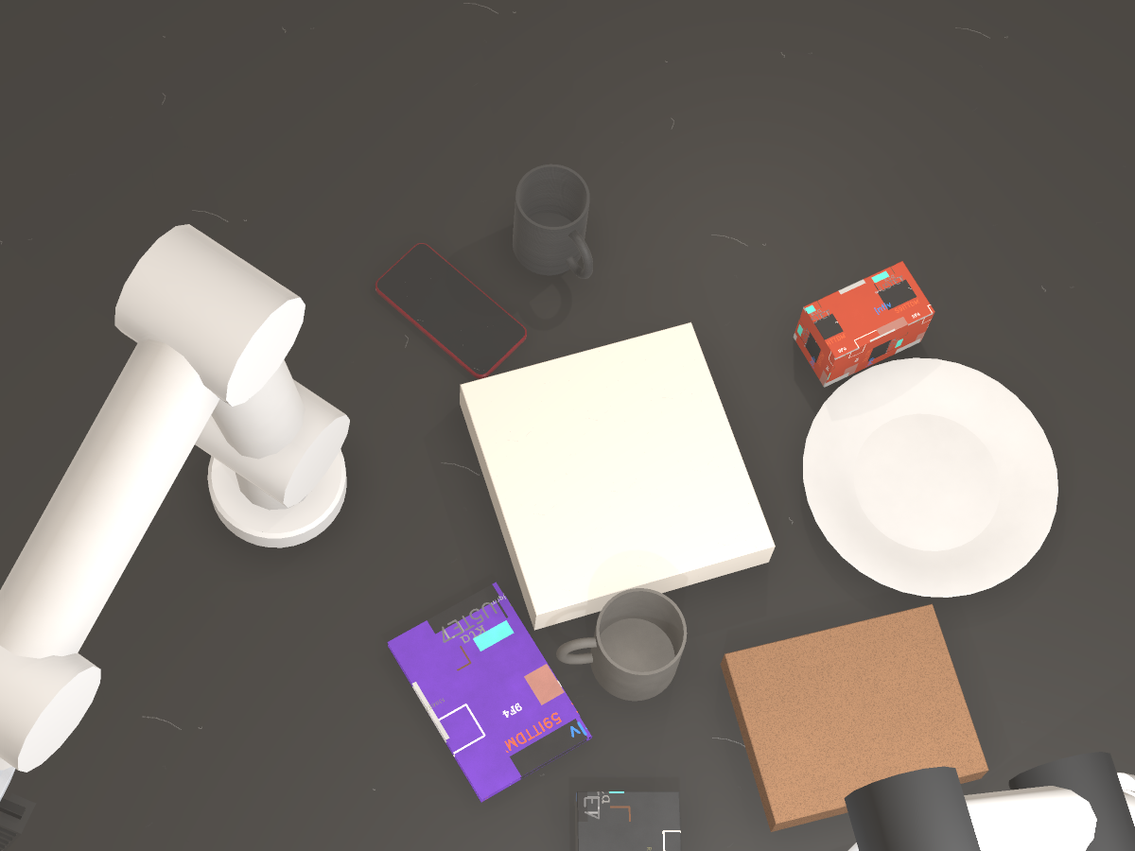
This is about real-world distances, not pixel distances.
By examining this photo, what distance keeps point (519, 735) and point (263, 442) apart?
38.8 cm

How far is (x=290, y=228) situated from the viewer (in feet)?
7.853

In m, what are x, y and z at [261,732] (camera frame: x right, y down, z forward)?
(-0.296, 0.297, 2.179)

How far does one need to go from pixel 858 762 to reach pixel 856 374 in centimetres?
41.6

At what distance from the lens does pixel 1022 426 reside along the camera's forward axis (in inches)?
91.79

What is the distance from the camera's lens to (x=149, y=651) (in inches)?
86.78

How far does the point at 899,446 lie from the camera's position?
233.0cm

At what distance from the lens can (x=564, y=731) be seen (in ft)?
7.169

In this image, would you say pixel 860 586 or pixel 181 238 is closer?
pixel 181 238

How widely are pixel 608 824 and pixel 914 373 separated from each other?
583 mm

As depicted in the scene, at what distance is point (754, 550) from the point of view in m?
2.228

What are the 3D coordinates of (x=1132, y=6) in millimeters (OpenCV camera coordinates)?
(643, -477, 2564)

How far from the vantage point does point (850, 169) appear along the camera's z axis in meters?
2.460

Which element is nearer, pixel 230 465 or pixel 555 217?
pixel 230 465

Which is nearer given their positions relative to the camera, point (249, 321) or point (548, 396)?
point (249, 321)

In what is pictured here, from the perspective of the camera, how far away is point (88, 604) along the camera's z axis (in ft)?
5.993

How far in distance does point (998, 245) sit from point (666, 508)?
499 mm
